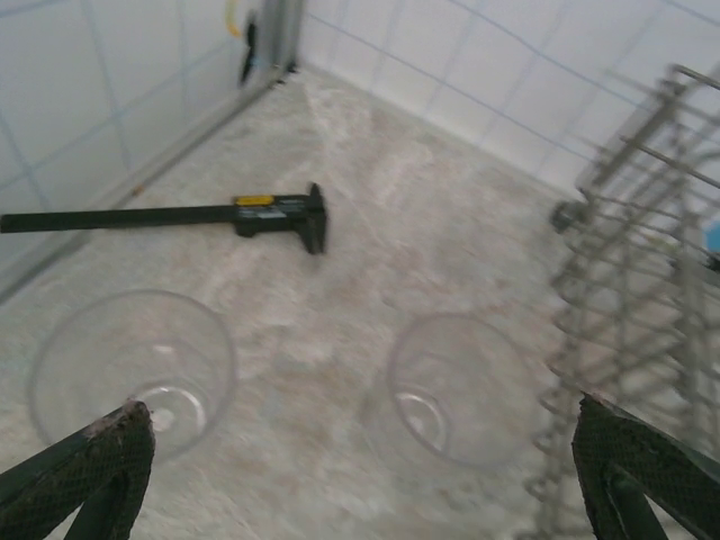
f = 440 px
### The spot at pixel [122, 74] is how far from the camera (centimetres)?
34.8 centimetres

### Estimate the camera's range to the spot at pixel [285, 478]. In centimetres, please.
26.4 centimetres

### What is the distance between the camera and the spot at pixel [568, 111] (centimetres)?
45.5 centimetres

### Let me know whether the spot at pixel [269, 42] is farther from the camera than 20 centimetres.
yes

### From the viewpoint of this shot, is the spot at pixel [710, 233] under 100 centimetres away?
yes

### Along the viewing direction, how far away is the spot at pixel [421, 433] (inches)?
11.8 inches

